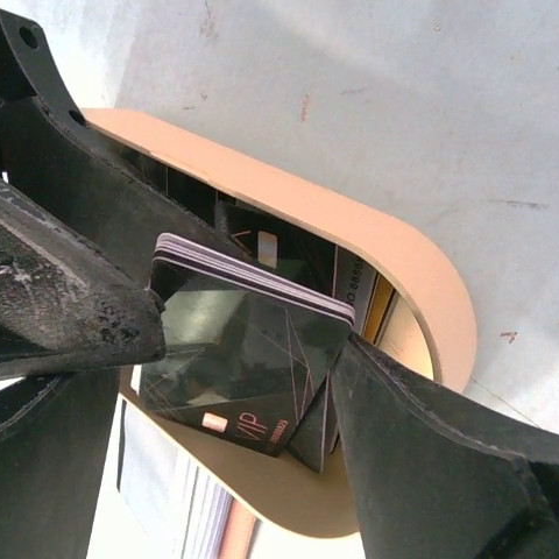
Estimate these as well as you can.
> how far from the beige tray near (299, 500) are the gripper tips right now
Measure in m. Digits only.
0.062
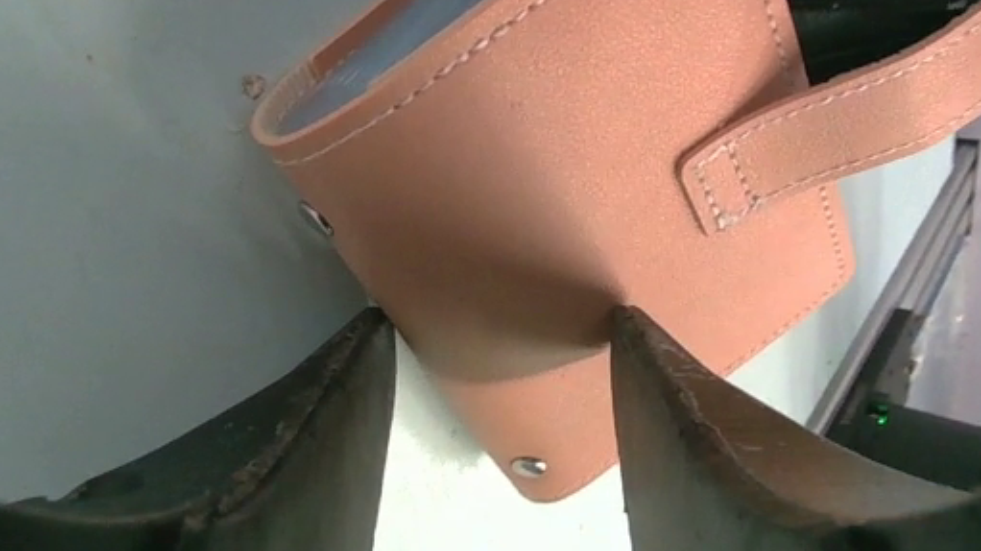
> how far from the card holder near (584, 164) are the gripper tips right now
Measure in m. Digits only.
0.038
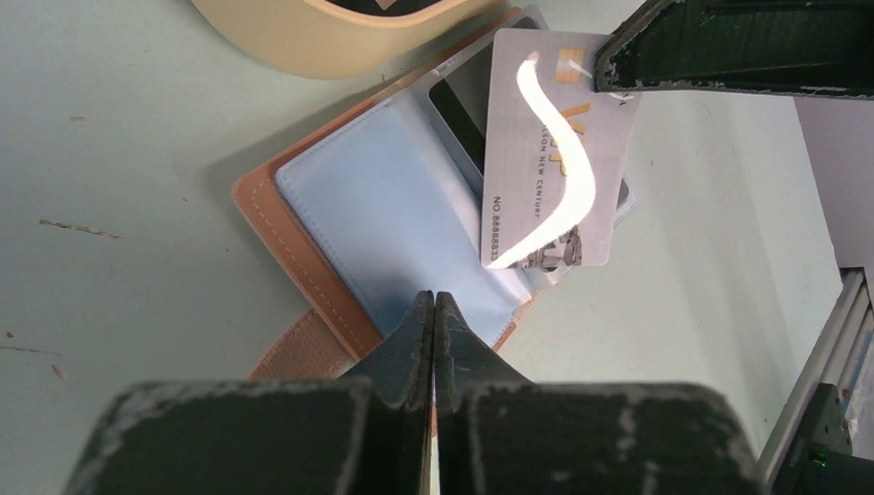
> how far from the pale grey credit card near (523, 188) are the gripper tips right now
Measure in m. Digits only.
0.053
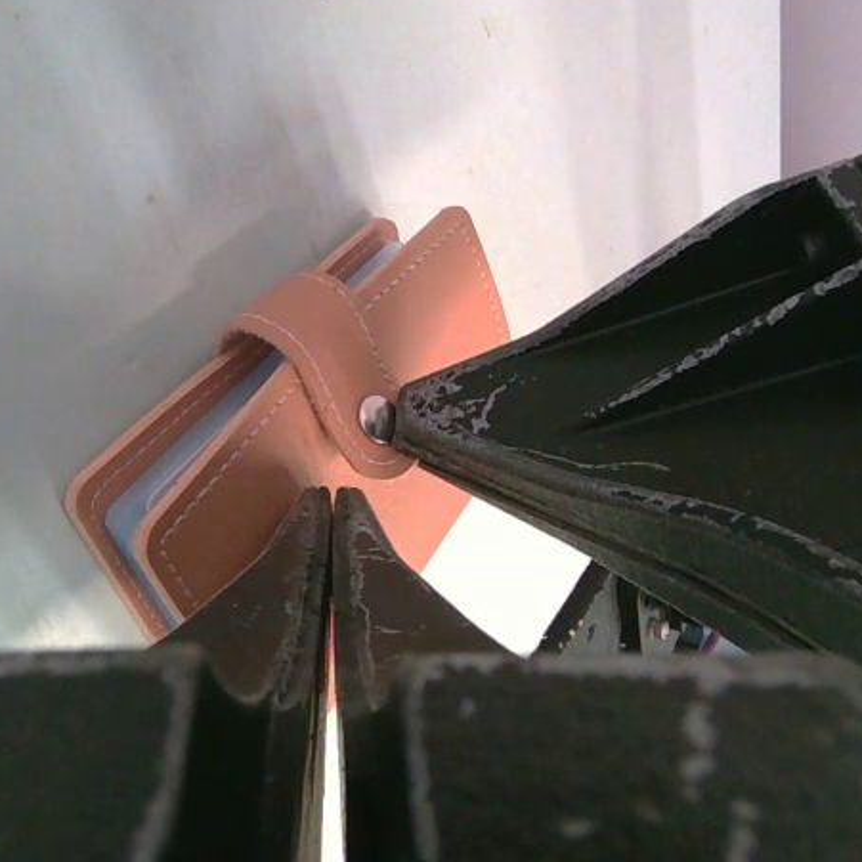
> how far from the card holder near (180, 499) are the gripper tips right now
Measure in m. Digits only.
0.030
